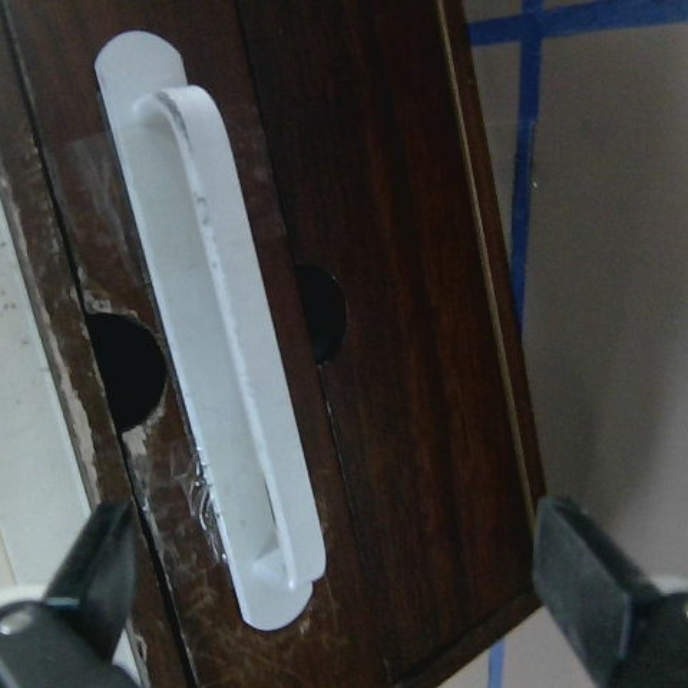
Length of the long white handle (longest side)? Answer in inches. No need to be exact. -> About 8in.
